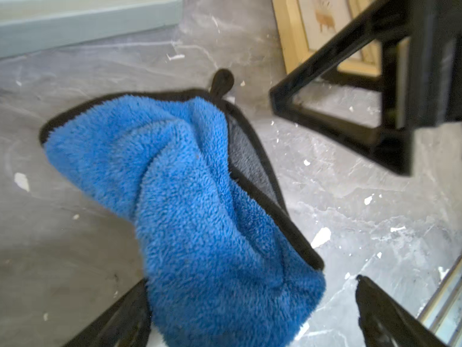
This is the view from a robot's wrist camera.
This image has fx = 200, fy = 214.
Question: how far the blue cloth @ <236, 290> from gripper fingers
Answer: approx. 0.9 cm

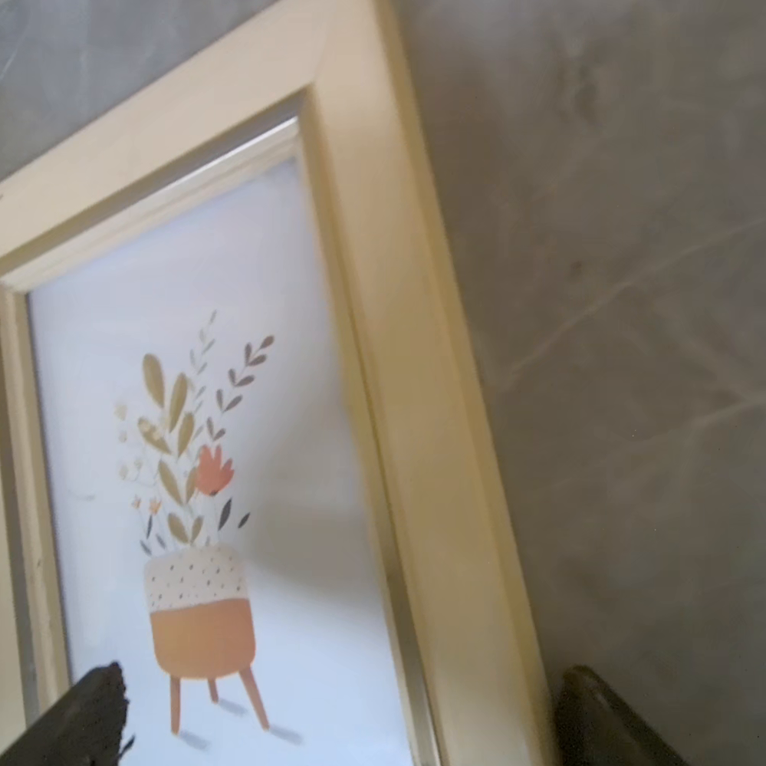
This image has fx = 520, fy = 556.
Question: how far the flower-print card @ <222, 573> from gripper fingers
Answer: approx. 4.7 cm

